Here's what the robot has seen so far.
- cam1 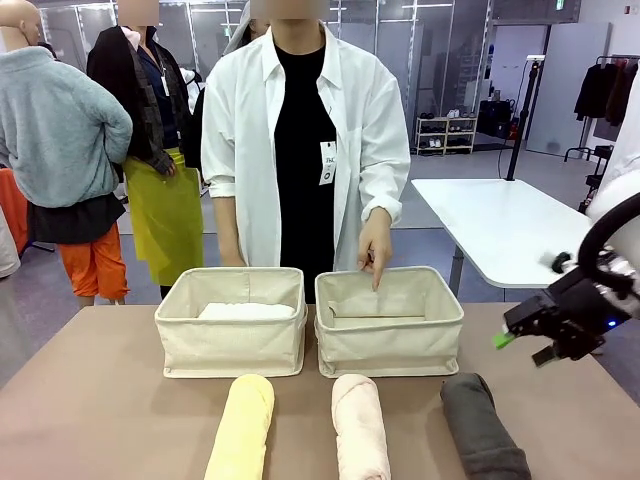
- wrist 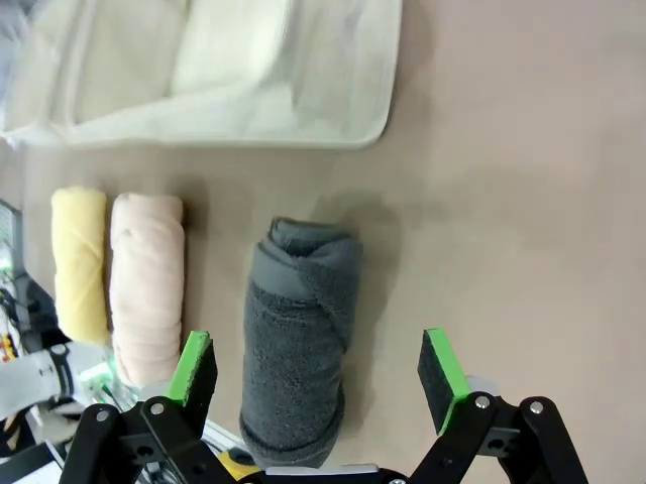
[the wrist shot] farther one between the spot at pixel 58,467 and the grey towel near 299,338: The spot at pixel 58,467.
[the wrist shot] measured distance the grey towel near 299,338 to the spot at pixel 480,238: 13.5 cm.
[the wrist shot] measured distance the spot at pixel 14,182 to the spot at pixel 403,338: 198.0 cm.
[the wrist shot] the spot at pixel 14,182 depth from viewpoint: 134.2 cm.
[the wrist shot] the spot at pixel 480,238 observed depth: 23.0 cm.
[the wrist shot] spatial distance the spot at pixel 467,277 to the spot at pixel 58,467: 130.3 cm.
